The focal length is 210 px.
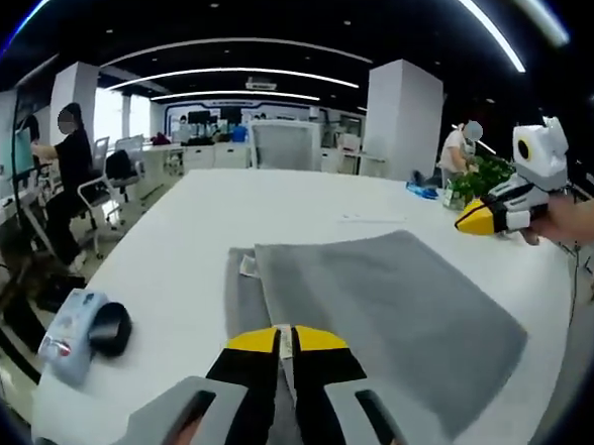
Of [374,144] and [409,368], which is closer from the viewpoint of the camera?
[409,368]

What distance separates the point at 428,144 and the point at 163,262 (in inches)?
156.22

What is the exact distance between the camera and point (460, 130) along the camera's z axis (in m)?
1.255

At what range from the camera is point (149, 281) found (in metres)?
0.232

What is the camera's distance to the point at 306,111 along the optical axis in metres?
6.036

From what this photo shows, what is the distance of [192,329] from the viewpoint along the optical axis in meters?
0.181

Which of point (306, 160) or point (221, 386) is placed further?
point (306, 160)

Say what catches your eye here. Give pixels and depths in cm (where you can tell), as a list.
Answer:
- grey rectangular cloth towel [383,298]: 25.4 cm
- pale blue packet [69,333]
- broad white table [282,201]: 57.9 cm

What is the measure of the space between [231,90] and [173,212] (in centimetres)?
670.8

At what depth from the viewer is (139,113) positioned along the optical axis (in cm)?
441.1

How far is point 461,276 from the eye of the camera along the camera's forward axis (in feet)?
0.998

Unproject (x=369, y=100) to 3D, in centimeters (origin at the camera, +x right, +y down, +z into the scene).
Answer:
(143.5, -243.7, 358.9)

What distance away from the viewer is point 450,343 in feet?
0.569

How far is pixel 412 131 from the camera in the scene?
9.554 feet

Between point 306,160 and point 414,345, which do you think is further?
point 306,160

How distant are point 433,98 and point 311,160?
3.379 m

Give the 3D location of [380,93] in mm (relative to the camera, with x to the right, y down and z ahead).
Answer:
(1537, -2396, 3215)

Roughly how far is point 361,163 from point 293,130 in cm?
318.3
